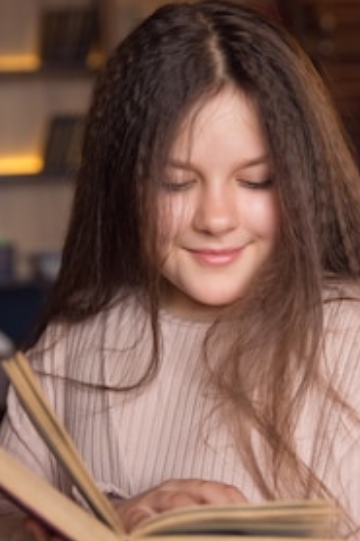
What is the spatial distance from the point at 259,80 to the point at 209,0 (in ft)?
0.43

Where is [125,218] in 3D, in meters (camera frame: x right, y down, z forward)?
(-0.05, -0.05, 1.28)

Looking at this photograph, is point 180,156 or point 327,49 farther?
point 327,49

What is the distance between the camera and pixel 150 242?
120cm

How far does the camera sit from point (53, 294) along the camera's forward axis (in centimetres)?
138

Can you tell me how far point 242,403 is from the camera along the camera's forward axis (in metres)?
1.19

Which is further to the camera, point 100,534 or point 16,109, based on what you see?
point 16,109

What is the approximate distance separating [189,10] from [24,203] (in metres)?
4.08

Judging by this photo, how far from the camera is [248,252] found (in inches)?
47.2

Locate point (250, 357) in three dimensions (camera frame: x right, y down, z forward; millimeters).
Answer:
(59, 73, 1195)

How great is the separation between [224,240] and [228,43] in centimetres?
17

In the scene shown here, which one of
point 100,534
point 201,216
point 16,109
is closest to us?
point 100,534

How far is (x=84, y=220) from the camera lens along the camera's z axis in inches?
52.4

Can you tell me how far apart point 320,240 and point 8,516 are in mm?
368

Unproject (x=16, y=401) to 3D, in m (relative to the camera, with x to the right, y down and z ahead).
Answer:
(-0.15, 0.12, 1.29)

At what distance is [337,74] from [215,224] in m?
4.52

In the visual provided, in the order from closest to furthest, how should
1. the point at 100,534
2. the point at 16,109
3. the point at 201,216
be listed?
1. the point at 100,534
2. the point at 201,216
3. the point at 16,109

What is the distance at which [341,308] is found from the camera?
1210mm

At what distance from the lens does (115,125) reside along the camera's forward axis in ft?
4.11

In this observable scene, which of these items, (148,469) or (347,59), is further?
(347,59)

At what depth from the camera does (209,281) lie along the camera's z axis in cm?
119

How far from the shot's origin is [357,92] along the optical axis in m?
5.64

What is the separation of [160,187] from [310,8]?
4.48 meters
